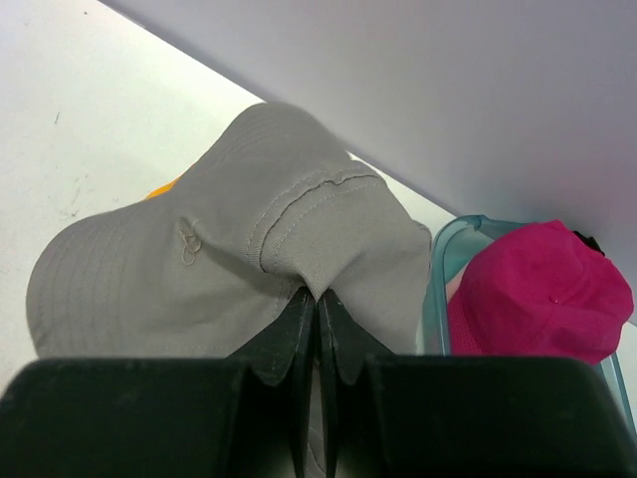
### Which one is closer to the lens, the point at (177, 282) or the point at (92, 211), in this image?
the point at (177, 282)

### How far apart, point to point, are the point at (578, 100) and the point at (281, 69) (metres)? A rough figure will do.
0.35 m

### Looking at this photo, what's the depth of the point at (281, 69) (metres)? A rough figure will do.
0.52 m

### Please report the distance between the lens and the point at (578, 100). Answer in metres. A rough figure will do.
0.39 m

### Distance between the point at (354, 77) and the point at (177, 282) please
Answer in metres. A rough figure will do.
0.40 m

### What depth would a depth sensor at the camera report for the point at (354, 77) (metres)? A rough figure will do.
0.48 m

### Tell me the distance from the viewpoint to the point at (607, 220). Answer in metres. A rough figure will do.
0.49 m

### How much distance separates the camera from the point at (628, 230) (metres)? A rough figure will do.
0.49 m

